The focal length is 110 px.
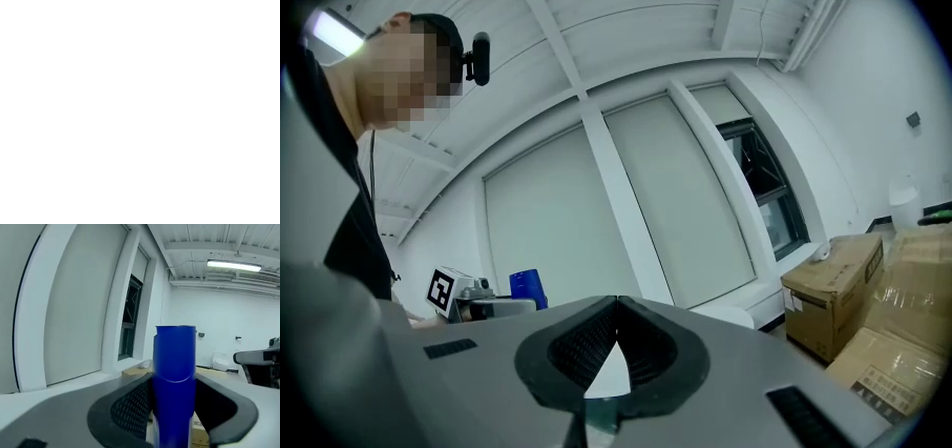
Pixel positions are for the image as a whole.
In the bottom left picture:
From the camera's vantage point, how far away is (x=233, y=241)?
1.158 meters

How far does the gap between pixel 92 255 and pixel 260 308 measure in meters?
4.312

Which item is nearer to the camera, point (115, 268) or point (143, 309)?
point (115, 268)

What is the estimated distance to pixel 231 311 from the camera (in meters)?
2.602

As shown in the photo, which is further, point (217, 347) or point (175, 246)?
point (217, 347)

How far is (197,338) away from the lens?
3.131m

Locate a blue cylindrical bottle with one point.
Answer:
(174, 401)

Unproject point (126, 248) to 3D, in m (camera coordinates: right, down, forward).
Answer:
(-0.269, -1.295, 1.436)

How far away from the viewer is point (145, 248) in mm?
1850

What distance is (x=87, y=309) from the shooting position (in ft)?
4.283

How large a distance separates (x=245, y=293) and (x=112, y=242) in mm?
3723

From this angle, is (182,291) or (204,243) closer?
(204,243)

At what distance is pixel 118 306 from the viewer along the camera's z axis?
58.57 inches

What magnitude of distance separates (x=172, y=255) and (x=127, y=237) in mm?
1385

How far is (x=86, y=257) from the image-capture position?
107.8 cm

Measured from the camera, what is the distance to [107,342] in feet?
5.170

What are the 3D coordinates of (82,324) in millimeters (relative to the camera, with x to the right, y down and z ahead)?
(-656, -120, 1288)

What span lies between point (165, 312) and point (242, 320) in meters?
2.424
